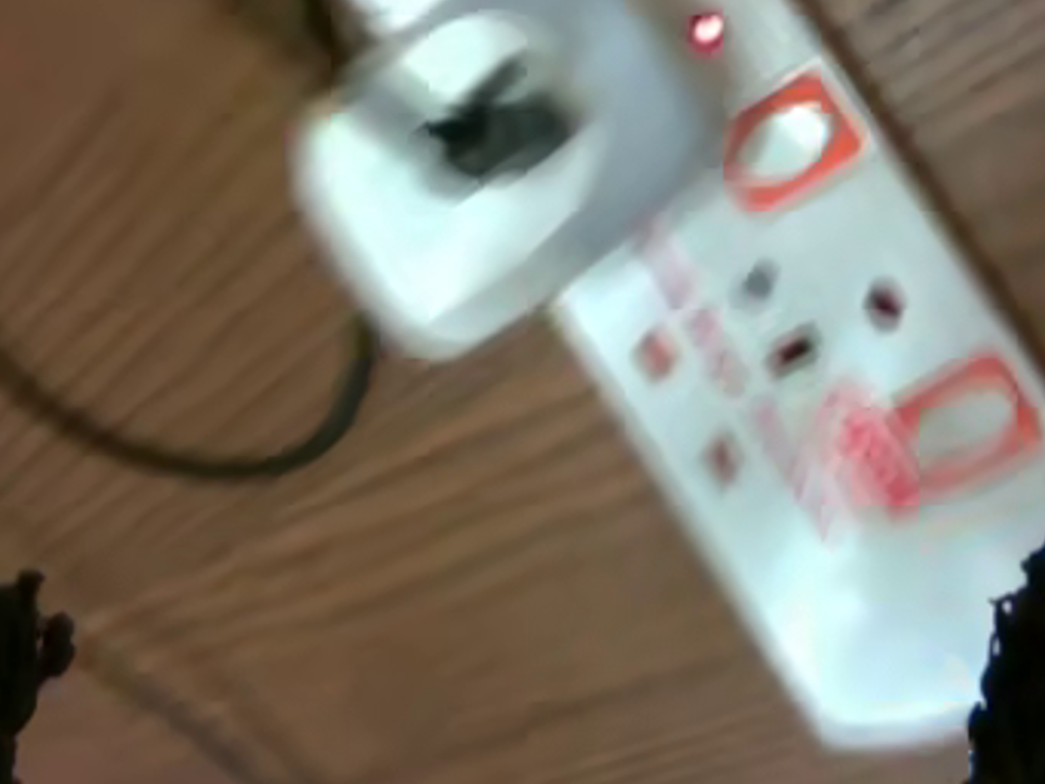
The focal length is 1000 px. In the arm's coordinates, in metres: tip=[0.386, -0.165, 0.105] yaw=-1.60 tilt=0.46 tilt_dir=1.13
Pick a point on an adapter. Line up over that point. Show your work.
Adapter: pixel (467, 151)
Where the gripper would land: (733, 348)
Gap right in the picture ≈ -0.035 m
Gap up in the picture ≈ 0.037 m
Picture right, in the arm's axes = (cos(yaw), sin(yaw)) = (cos(-1.60), sin(-1.60)) = (-0.029, -1.000)
Picture up, in the arm's axes = (-sin(yaw), cos(yaw)) = (1.000, -0.029)
Move = gap right · picture right + gap up · picture up = -0.035 · (-0.029, -1.000) + 0.037 · (1.000, -0.029) = (0.038, 0.034) m
Target = tip + move = (0.386, -0.165) + (0.038, 0.034) = (0.424, -0.131) m
Length of the move = √(0.038² + 0.034²) = 0.051 m
Lined up before moving (within 0.02 m)? 0.051 ≥ 0.02, so no
